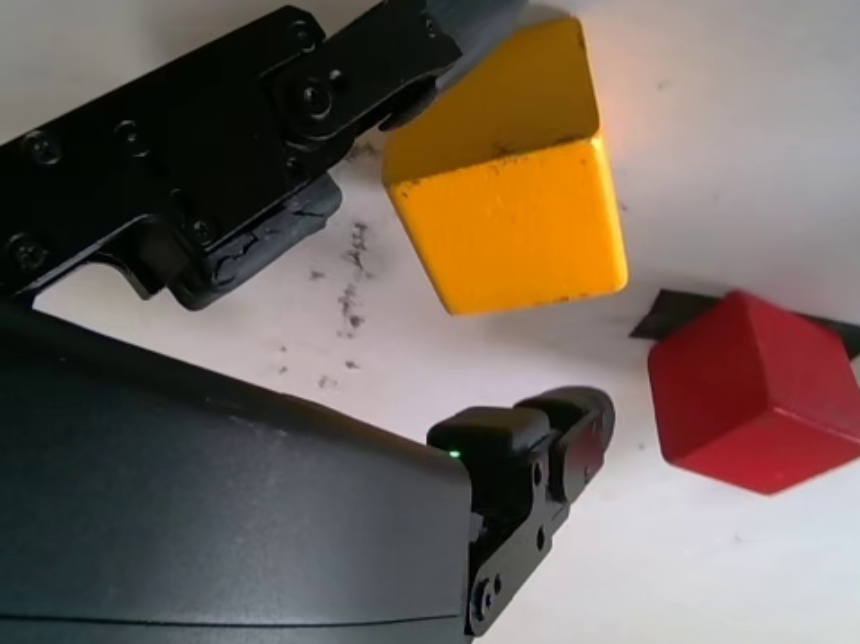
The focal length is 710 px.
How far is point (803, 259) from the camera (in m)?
0.229
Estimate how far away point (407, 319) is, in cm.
26.7
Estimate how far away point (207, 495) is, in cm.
6.4
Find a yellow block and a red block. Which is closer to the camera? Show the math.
Yellow block: at (499, 186), depth ≈ 14.9 cm
Red block: at (760, 407), depth ≈ 21.8 cm
Comparison: 14.9 < 21.8
Closer: yellow block
